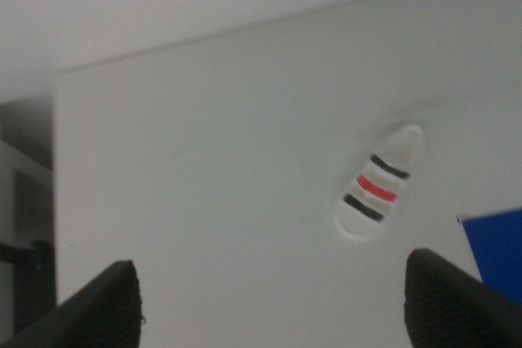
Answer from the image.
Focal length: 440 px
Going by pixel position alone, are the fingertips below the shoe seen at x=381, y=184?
yes
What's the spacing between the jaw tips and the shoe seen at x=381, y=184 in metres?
0.33 m
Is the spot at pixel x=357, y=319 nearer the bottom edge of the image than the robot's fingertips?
yes
